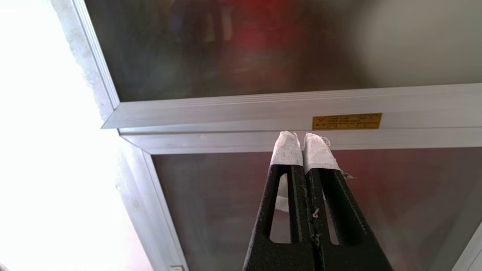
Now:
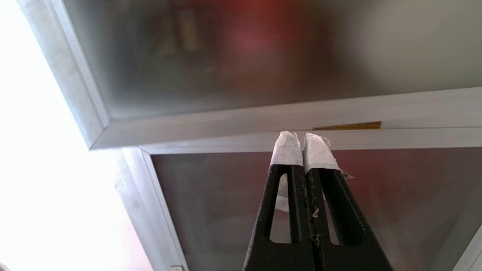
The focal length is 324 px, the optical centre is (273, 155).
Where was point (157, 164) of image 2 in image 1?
[158, 164]
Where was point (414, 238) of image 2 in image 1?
[414, 238]
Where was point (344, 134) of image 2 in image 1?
[343, 134]
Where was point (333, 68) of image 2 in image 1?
[332, 68]
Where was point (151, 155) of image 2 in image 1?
[152, 155]
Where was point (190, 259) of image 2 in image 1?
[190, 259]
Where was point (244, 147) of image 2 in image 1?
[244, 147]
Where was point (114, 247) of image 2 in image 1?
[113, 248]
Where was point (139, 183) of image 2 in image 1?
[139, 183]
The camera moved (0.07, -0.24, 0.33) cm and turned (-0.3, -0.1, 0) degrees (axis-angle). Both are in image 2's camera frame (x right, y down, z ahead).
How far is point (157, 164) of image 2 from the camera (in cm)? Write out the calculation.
In image 1: (158, 164)
Lens distortion: small
Without the rotation = (158, 164) rotated by (0.3, 0.1, 0) degrees = (159, 162)
Disparity in x = 159 - 157 = 2 px, too small to triangulate
Depth ~ 47.3 cm
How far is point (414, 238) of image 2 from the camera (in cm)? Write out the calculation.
In image 1: (414, 238)
Lens distortion: small
Without the rotation = (414, 238) rotated by (0.3, 0.1, 0) degrees = (414, 236)
Disparity in y = 236 - 238 = -2 px, too small to triangulate
Depth ~ 59.8 cm
